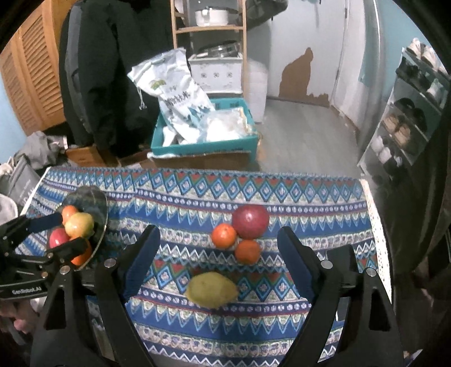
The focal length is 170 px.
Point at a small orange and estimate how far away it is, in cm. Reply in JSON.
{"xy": [223, 235], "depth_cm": 29.4}
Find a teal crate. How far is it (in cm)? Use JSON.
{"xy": [248, 144], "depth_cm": 53.9}
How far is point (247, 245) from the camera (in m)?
0.283
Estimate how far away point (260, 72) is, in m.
0.883
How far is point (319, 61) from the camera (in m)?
1.072
